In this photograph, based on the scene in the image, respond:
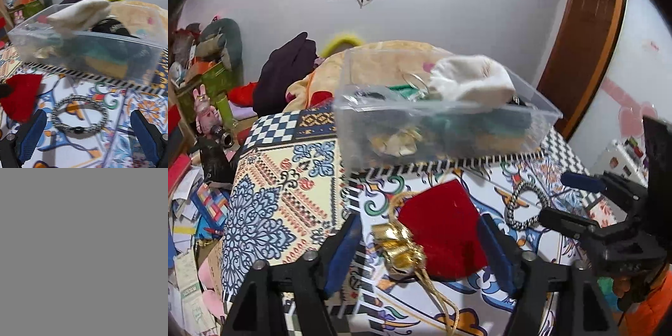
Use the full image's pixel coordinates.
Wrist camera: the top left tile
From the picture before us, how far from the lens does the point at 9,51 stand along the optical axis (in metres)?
0.301

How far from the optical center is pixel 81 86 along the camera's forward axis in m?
0.182

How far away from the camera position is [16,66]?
9.67 inches

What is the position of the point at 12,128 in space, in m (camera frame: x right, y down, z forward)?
(-0.102, 0.063, 0.149)

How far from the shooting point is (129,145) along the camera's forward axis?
0.388 feet

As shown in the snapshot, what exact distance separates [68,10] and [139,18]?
17.4 centimetres

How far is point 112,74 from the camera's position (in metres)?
0.176

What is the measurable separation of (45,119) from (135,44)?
11.9cm

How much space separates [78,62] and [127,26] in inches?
6.08

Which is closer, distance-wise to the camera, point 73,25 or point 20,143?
point 20,143

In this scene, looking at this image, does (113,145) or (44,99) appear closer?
(113,145)

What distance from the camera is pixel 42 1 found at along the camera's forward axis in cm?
135.4

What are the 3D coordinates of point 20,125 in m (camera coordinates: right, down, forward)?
(-0.089, 0.058, 0.152)

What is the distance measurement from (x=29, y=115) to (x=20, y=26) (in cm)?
17.3

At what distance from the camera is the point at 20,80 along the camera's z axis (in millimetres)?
176

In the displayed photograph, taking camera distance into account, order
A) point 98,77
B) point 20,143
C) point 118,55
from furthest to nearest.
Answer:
point 98,77, point 118,55, point 20,143

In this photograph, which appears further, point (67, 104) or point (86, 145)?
point (67, 104)

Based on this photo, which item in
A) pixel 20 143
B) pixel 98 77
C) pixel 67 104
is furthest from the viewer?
pixel 98 77

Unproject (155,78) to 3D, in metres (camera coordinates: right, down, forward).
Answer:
(0.110, -0.007, 0.171)

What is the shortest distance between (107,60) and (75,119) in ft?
0.277

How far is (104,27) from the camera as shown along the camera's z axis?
163mm

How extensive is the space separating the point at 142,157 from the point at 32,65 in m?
0.241

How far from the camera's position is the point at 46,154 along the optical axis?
0.401 feet
